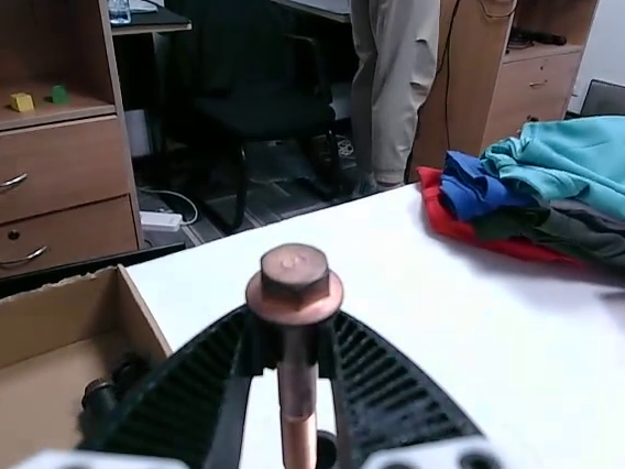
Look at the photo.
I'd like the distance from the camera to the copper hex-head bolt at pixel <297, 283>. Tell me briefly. Estimated at 4.3 inches.
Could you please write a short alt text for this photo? A black gripper holds a copper-coloured bolt above a white table in an office.
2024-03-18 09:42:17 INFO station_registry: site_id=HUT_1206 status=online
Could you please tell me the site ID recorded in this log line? HUT_1206
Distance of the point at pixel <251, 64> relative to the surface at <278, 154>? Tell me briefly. About 24.9 inches apart.
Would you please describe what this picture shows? A view from a gripper shows a copper-coloured hex-head bolt between its black ridged fingers, with a white table, a cardboard box, a pile of colourful cloth, wooden drawers and a person standing in the background.
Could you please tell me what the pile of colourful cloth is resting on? The pile of cloth is on the white table.
